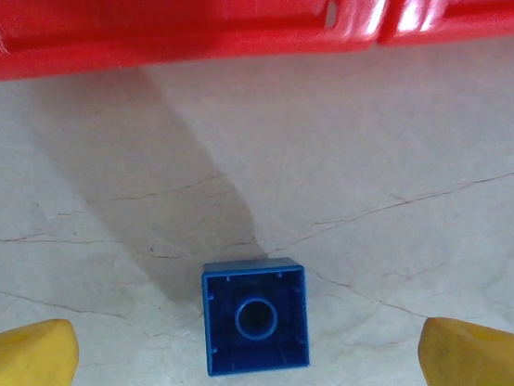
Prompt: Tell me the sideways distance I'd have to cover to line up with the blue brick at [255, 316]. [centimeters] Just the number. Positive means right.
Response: 0.3

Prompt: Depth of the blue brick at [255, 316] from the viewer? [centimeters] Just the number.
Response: 11.7

